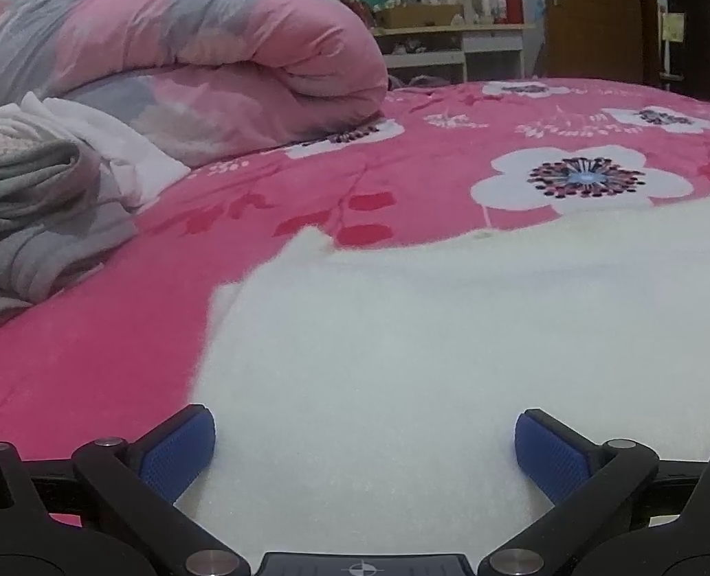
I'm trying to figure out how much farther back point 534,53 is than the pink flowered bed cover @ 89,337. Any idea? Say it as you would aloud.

One hundred eighty-six centimetres

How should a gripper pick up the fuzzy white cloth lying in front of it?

Pinch a raised edge gently

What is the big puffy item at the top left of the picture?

A folded quilt

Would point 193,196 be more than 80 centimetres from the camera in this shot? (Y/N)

N

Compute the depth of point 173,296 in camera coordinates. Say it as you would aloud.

Thirty-five centimetres

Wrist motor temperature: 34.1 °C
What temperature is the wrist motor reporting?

34.1 °C

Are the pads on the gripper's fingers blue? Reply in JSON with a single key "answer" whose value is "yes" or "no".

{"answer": "yes"}

